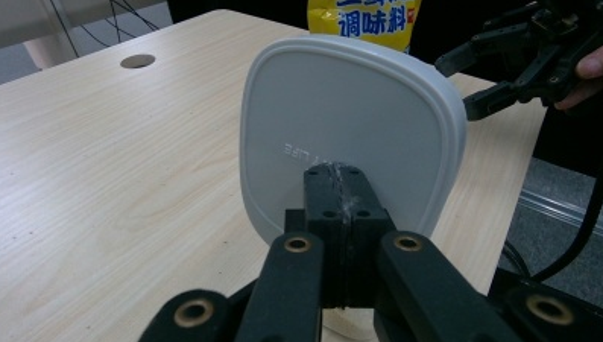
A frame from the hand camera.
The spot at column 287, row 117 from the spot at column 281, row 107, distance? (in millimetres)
5 mm.
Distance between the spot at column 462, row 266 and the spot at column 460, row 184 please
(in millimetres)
90 mm.
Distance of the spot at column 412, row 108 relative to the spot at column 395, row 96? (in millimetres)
6 mm.
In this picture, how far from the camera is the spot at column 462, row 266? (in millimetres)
244 mm.
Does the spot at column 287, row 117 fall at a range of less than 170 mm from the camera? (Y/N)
Y.
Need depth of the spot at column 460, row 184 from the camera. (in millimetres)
306 mm.
